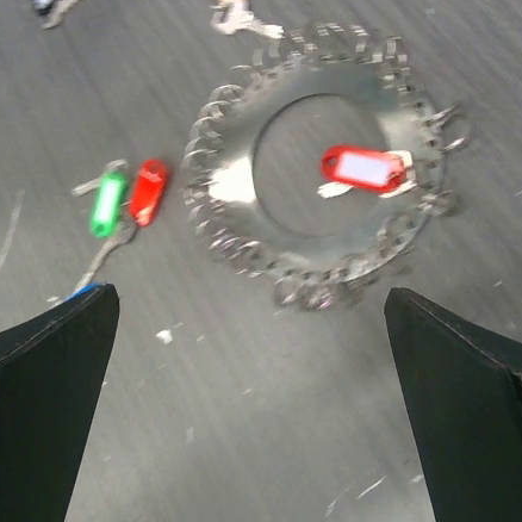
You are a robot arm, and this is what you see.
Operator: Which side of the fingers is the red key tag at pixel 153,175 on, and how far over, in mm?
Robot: left by 68mm
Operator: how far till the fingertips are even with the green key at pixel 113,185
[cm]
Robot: about 16.2cm
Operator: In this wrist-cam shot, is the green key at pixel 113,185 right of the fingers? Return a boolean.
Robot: false
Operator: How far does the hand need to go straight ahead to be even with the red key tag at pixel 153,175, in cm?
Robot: about 15.4cm
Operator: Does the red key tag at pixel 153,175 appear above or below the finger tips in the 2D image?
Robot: above
